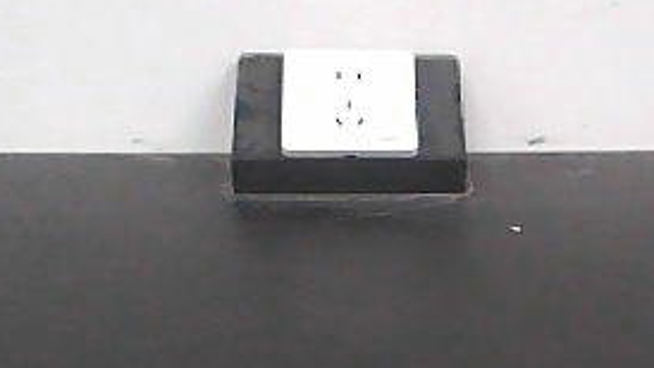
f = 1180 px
- What's the white power socket at [349, 99]'s width?
- around 8.4 cm
